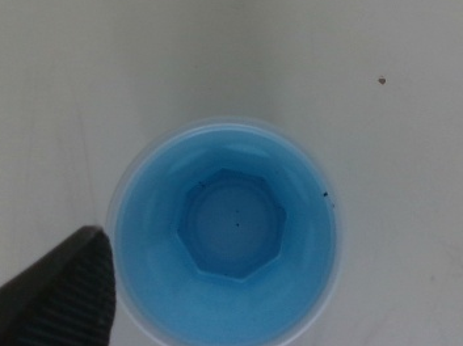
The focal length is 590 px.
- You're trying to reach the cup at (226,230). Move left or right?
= left
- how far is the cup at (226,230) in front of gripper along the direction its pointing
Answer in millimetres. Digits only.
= 113
